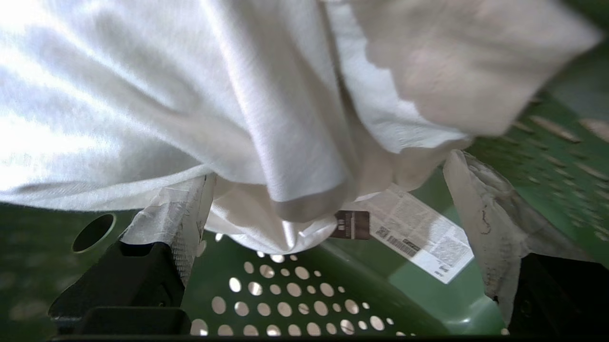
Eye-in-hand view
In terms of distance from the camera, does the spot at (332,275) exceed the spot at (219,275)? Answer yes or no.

Yes

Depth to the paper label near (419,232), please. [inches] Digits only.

14.2

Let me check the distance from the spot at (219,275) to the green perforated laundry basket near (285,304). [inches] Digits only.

2.9

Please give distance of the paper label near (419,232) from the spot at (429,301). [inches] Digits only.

3.6

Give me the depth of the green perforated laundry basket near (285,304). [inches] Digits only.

12.4

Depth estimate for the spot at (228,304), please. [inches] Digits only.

11.0

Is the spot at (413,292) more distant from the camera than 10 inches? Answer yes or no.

Yes

